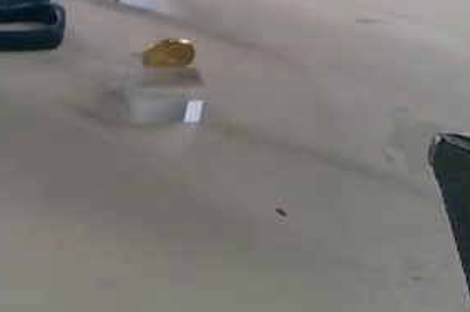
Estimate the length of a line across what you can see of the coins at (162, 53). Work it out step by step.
Real span ≈ 2.2 cm
Opposite edges: (143, 53), (195, 53)
Span in pixels = 195 - 143 = 52 px
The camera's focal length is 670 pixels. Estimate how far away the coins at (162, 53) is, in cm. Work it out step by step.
Distance from the camera = focal length * real span / span in pixels = 670 * 2.2 / 52 = 28.3 cm
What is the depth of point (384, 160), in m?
0.278
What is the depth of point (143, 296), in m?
0.199
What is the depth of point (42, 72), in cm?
29.7
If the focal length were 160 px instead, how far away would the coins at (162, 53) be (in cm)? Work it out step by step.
Distance from the camera = focal length * real span / span in pixels = 160 * 2.2 / 52 = 6.8 cm
